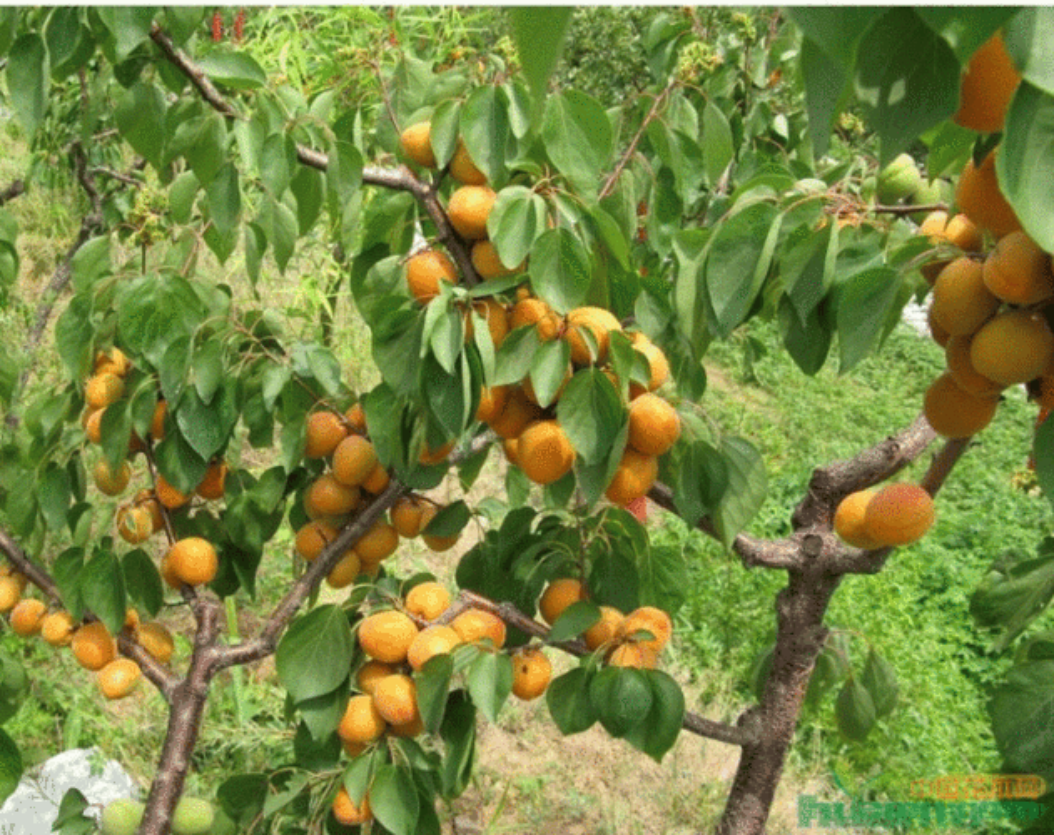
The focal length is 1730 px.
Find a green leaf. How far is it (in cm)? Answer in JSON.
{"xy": [904, 79], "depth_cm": 83.7}
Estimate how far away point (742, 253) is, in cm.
122.2
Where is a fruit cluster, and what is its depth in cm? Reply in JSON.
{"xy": [575, 329], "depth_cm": 128.5}
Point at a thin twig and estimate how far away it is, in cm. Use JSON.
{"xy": [635, 141], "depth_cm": 155.2}
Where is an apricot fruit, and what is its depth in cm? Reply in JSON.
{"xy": [988, 87], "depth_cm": 88.5}
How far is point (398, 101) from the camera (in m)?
1.540
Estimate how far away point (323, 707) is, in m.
1.450
